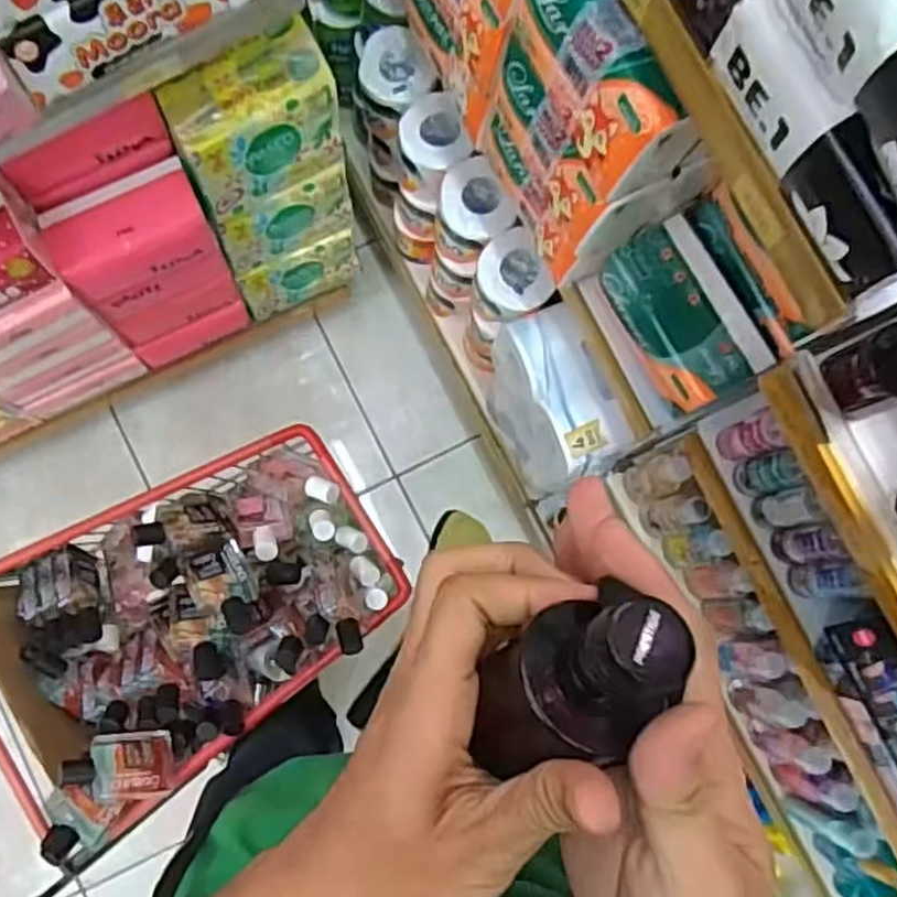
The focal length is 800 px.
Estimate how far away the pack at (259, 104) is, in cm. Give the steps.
Edges: (179, 155), (334, 77)
True size ≈ 20.1 cm
Size in the image = sqrt((334 - 179)^2 + (155 - 77)^2) = 174 px
Distance = focal length * true size / size in the image = 800 * 20.1 / 174 = 92.4 cm
